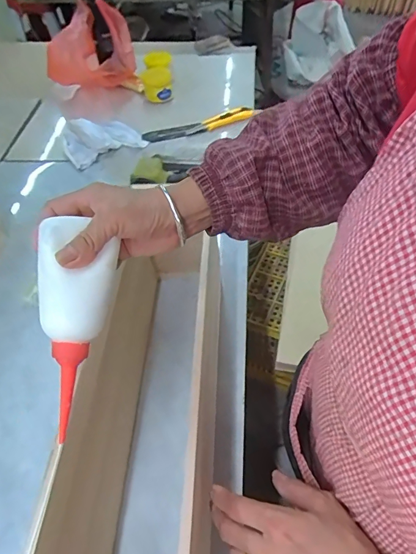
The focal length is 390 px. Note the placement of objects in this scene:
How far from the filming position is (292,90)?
2.199 metres

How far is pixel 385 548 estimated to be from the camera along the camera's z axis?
25.3 centimetres

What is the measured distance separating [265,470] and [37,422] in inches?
30.02

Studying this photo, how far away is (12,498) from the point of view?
47.3cm

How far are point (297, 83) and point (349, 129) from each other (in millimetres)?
2139

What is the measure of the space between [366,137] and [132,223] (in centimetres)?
20.2

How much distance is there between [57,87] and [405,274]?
3.891ft

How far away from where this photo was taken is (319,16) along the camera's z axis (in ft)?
7.341

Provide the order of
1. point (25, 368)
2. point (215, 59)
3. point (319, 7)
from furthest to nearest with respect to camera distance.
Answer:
point (319, 7) → point (215, 59) → point (25, 368)

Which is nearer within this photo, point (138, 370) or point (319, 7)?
point (138, 370)

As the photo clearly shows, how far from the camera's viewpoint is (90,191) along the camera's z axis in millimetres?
334

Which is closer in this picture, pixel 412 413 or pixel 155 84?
pixel 412 413

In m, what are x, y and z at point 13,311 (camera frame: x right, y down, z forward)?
(-0.324, 0.059, 0.661)

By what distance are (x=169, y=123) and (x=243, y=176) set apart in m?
0.997

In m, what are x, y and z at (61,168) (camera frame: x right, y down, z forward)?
(-0.333, -0.246, 0.914)

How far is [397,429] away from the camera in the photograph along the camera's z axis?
16.0 cm

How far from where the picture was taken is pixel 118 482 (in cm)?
45.3

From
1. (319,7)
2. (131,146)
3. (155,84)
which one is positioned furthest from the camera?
(319,7)

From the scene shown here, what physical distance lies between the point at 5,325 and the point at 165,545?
41.7cm

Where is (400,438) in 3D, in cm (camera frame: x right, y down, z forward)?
(8.3, 7.0, 15.9)

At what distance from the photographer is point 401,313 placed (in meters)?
0.166

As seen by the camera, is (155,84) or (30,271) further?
(155,84)

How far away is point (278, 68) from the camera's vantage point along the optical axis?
2.264 meters
